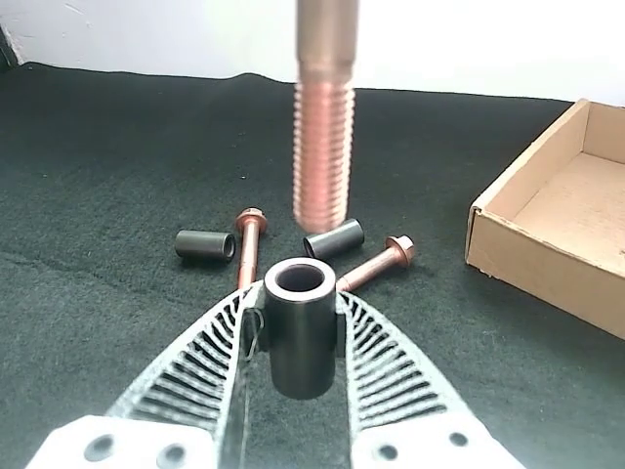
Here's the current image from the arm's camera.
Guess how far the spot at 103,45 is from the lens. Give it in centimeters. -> Roughly 56.0 cm
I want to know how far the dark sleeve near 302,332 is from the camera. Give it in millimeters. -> Roughly 111 mm
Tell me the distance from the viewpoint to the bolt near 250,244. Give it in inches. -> Roughly 10.8 in
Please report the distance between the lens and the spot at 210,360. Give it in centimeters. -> Roughly 9.7 cm
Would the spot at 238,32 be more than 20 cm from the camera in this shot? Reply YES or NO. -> YES
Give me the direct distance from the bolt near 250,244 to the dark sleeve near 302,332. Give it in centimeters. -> Roughly 16.9 cm
